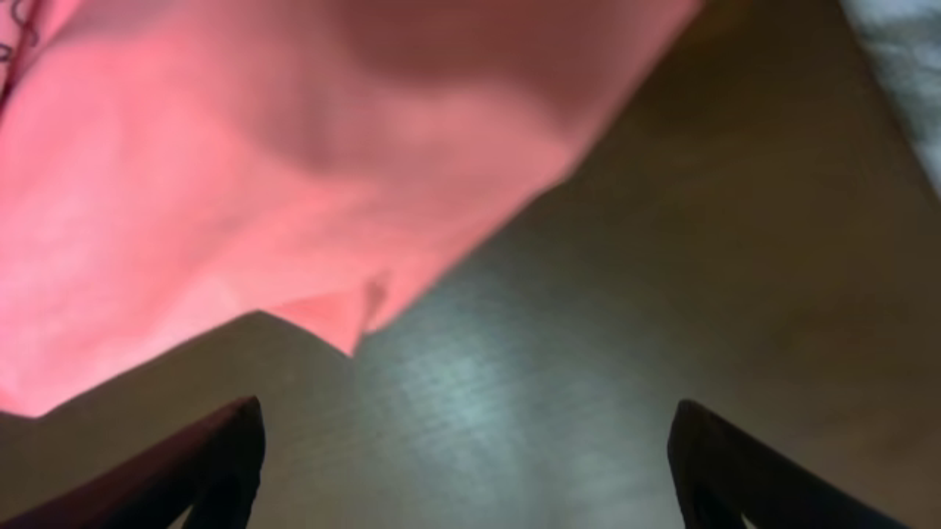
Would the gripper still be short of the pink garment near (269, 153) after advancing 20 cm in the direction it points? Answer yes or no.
no
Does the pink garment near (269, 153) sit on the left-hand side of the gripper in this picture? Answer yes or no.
yes
